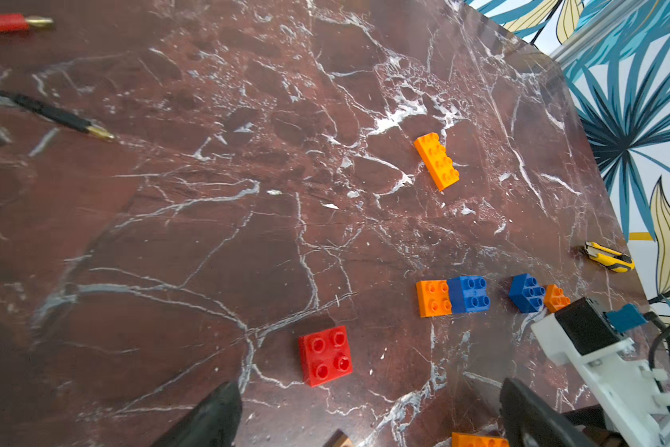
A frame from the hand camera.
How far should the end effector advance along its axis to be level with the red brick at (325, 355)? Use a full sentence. The approach-axis offset between the TCP and the red brick at (325, 355) is 7.1cm.
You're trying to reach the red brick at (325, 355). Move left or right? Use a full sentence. Relative to the end effector, the red brick at (325, 355) falls on the left.
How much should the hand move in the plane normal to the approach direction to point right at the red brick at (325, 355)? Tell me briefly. Move 3.1cm to the left and 6.5cm down.
